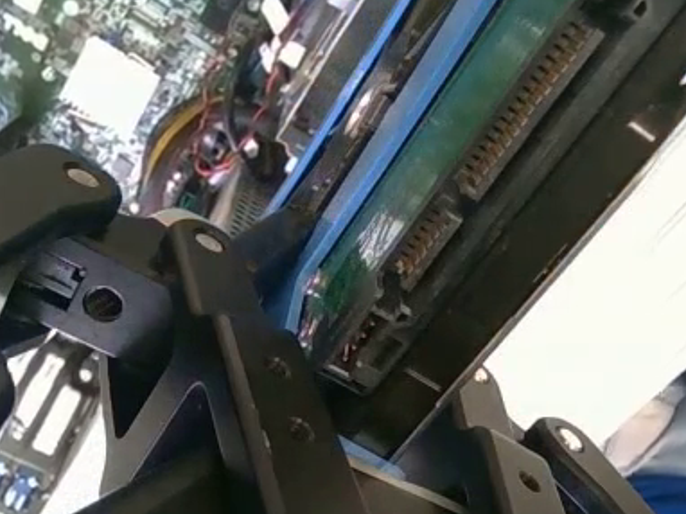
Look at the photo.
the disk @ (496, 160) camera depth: 10.4 centimetres
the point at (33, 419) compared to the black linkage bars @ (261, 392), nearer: the black linkage bars @ (261, 392)
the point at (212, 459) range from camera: 8.2 centimetres
